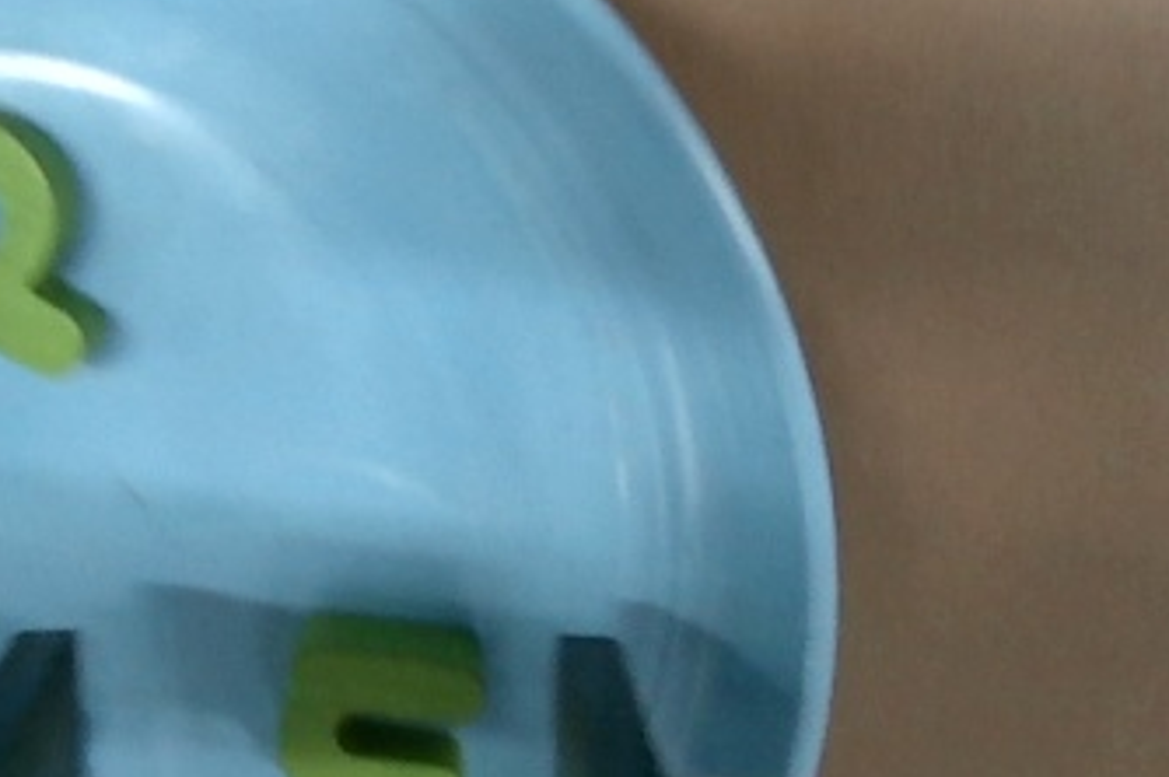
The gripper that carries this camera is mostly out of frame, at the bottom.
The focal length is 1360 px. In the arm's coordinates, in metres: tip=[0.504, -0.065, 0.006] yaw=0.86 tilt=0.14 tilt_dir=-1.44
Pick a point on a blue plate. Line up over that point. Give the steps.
Blue plate: at (449, 355)
Spot straight below the gripper: (313, 743)
Error right in the picture ≈ 0.017 m
Error up in the picture ≈ 0.048 m
Picture right, in the arm's axes = (cos(yaw), sin(yaw)) = (cos(0.86), sin(0.86)) = (0.652, 0.758)
Picture up, in the arm's axes = (-sin(yaw), cos(yaw)) = (-0.758, 0.652)
Move = error right × picture right + error up × picture up = 0.017 × (0.652, 0.758) + 0.048 × (-0.758, 0.652) = (-0.025, 0.044) m
New position = tip + move = (0.504, -0.065) + (-0.025, 0.044) = (0.479, -0.021) m
Length of the move = √((-0.025)² + 0.044²) = 0.051 m
Lined up to begin with (within 0.02 m)? 0.051 ≥ 0.02, so no
